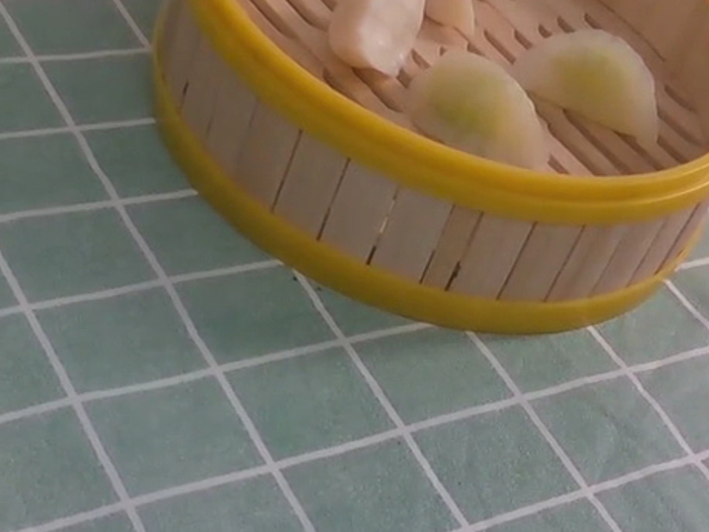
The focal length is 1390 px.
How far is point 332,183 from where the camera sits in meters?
0.457

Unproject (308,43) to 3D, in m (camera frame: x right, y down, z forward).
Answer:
(-0.017, -0.082, 0.521)

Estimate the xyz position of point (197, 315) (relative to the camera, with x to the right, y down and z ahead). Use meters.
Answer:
(-0.051, 0.016, 0.453)

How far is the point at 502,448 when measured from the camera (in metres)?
0.454

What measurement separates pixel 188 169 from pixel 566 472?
17.0 cm

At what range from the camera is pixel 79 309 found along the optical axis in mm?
438

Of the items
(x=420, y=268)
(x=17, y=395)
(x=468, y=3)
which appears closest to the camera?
(x=17, y=395)

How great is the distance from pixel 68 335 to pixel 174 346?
0.034 metres

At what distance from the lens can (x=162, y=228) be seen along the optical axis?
47.9 centimetres

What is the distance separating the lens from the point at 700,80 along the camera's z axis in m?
0.546

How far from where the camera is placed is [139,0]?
57.7cm

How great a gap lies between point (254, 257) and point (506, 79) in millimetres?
108

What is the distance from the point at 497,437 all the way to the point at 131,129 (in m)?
0.177

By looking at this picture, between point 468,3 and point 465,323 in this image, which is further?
point 468,3

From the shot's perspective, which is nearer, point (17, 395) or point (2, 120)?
point (17, 395)

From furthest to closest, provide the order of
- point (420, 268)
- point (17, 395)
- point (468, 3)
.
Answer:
point (468, 3), point (420, 268), point (17, 395)

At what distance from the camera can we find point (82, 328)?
17.04 inches

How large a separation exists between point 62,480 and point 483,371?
15.9cm

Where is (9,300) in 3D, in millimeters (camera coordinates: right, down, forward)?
(-108, 11, 432)

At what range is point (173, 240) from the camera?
18.78 inches

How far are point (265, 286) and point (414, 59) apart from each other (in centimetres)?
12.5

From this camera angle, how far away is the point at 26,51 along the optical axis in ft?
1.727
